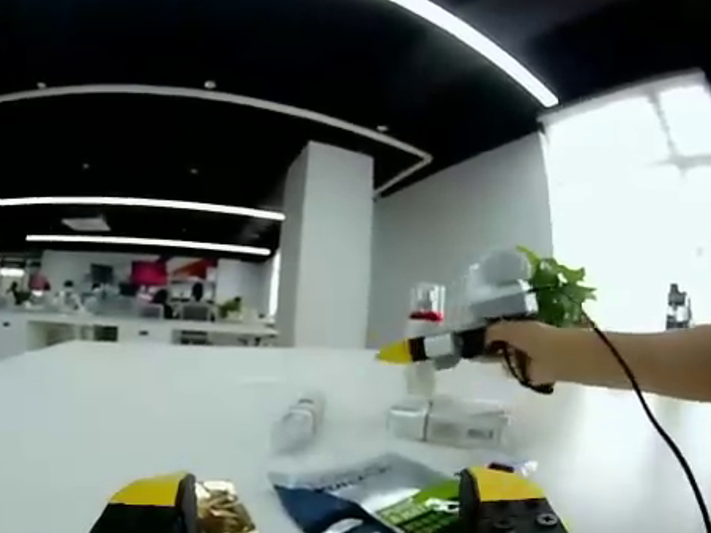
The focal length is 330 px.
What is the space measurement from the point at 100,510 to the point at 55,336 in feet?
9.524

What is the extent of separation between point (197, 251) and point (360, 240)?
10.460ft

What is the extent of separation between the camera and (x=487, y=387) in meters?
0.589

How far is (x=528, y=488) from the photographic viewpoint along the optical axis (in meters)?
0.074

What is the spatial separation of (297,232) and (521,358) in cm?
284.4

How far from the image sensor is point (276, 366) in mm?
698

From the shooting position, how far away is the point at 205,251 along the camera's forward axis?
16.683 ft

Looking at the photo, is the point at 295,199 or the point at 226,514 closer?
the point at 226,514

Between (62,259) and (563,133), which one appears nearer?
(563,133)

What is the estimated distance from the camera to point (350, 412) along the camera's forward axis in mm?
383

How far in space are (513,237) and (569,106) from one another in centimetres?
128.6

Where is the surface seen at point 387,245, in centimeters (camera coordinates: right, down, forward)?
(39.9, -27.2, 422.8)

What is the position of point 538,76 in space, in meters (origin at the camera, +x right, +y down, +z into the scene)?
(1.324, -1.414, 1.856)

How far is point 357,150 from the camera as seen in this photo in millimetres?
3388

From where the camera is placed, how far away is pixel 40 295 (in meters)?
3.295

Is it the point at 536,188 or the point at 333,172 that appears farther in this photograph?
the point at 333,172

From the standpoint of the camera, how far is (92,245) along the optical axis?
166.82 inches
